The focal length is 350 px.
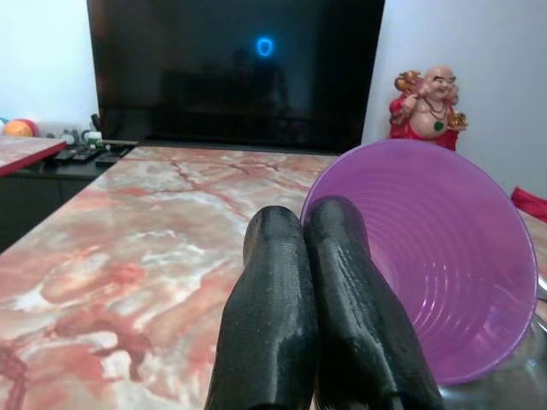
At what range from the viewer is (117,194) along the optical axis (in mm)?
620

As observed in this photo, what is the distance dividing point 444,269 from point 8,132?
1.667 metres

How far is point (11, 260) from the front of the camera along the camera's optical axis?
15.81 inches

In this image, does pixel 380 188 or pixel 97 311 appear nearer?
pixel 380 188

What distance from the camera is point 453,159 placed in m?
0.121

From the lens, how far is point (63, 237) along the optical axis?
0.461 m

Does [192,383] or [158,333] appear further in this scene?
[158,333]

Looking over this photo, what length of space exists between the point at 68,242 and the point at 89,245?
3.1cm

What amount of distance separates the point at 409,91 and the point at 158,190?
1.106m

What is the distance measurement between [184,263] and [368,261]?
0.381m

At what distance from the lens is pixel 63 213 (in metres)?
0.530

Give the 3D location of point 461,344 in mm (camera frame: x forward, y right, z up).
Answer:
(116, 62, -48)

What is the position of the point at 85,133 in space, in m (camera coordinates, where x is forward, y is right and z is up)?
(1.410, -0.793, 0.289)

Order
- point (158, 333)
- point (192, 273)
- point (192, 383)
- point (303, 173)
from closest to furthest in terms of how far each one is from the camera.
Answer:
point (192, 383) < point (158, 333) < point (192, 273) < point (303, 173)

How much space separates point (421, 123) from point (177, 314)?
4.221ft

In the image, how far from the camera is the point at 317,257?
0.258ft

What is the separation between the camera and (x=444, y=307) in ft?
0.441

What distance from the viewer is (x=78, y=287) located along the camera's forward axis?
0.366 meters

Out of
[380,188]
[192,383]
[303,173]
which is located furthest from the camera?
[303,173]

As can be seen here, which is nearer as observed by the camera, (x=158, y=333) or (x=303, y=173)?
(x=158, y=333)

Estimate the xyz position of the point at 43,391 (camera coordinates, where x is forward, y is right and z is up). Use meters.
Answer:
(0.252, -0.173, -0.139)

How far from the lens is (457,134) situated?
55.47 inches

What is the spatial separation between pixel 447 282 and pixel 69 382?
0.279m
